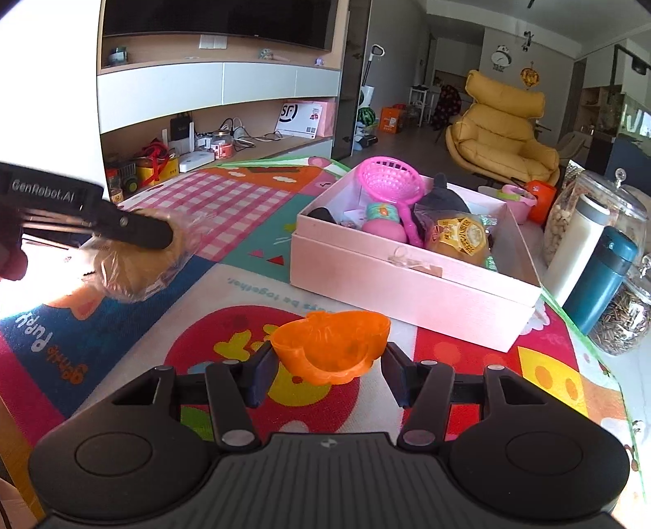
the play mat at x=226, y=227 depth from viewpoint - 33.7 centimetres
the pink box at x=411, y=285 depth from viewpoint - 22.0 centimetres
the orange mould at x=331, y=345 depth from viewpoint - 11.8 centimetres
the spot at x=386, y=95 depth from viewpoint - 375.8 centimetres
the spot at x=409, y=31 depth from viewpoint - 353.3 centimetres
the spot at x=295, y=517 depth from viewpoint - 3.5 centimetres
